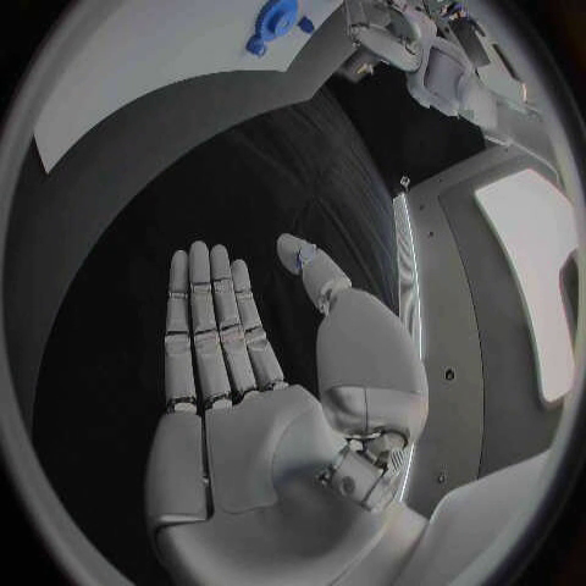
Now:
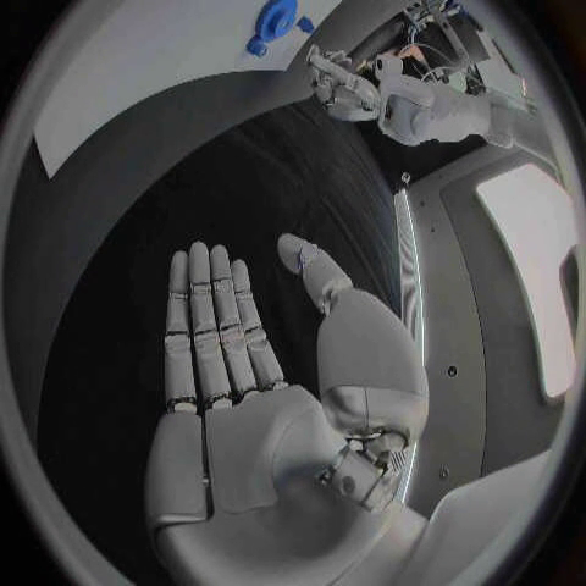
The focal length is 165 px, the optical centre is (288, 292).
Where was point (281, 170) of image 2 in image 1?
[280, 171]
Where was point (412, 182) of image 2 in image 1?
[411, 186]
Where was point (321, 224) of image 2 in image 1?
[320, 225]
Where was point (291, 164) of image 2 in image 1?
[290, 165]
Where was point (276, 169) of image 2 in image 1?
[275, 169]
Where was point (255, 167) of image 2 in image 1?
[255, 168]
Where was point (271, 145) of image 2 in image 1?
[271, 146]
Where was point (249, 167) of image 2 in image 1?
[249, 168]
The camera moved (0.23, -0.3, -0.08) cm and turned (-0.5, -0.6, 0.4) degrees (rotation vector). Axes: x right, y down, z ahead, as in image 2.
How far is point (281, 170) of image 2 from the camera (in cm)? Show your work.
In image 1: (280, 171)
Lens distortion: too large to triangulate
Depth ~ 77.6 cm
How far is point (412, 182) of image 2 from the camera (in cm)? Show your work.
In image 1: (411, 186)
Lens distortion: too large to triangulate
Depth ~ 226.9 cm
